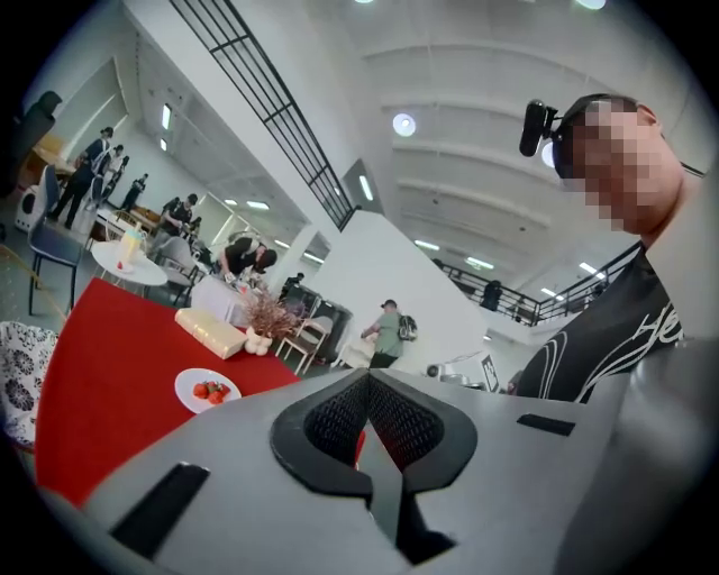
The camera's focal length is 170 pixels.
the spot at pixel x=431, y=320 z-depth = 3.0 m.
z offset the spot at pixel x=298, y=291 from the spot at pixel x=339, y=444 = 2.9 m.
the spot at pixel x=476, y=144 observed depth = 2.8 m.
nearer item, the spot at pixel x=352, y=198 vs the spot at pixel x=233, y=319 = The spot at pixel x=233, y=319.
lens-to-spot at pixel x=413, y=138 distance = 3.5 m.
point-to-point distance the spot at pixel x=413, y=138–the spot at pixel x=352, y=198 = 2.4 m.
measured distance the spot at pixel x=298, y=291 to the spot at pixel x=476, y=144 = 5.1 m.
